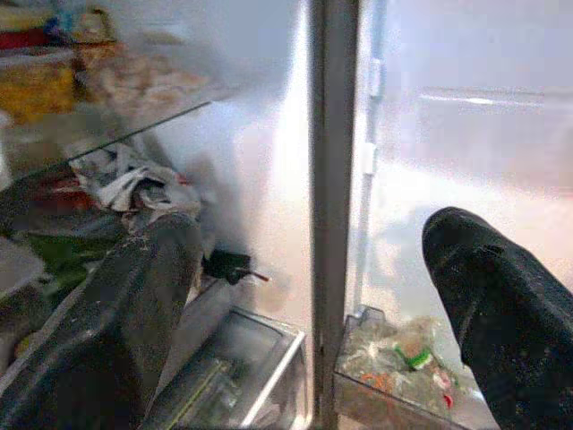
- the spot at (466,65) depth estimate: 30.8 centimetres
- the spot at (312,355) depth (from camera): 63.5 centimetres
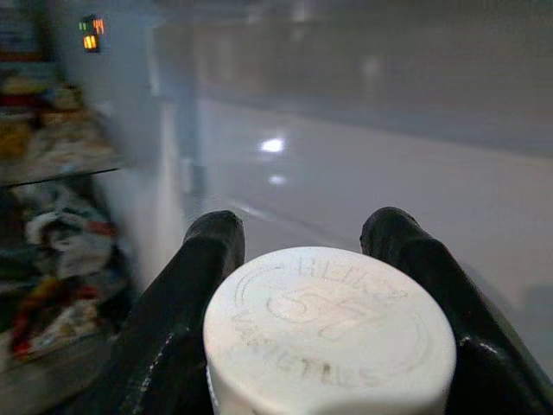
- the spot at (65,257) depth estimate: 51.2 centimetres
- the spot at (215,277) depth (from camera): 6.6 centimetres
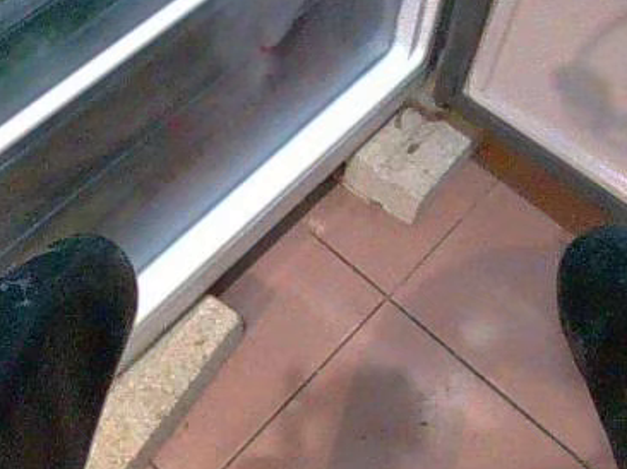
- the spot at (52,310) depth estimate: 7.4 centimetres
- the spot at (40,358) depth (from camera): 7.0 centimetres
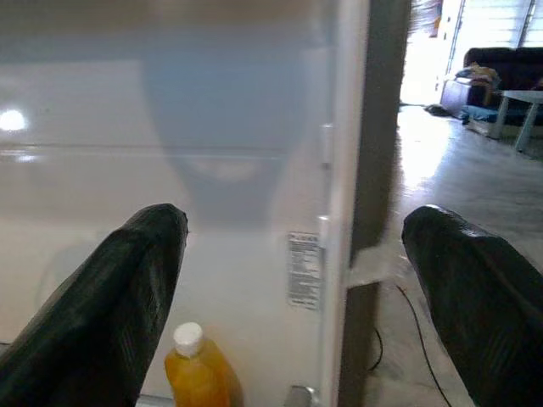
- the spot at (457,349) depth estimate: 7.6 centimetres
- the spot at (425,210) depth (from camera): 9.5 centimetres
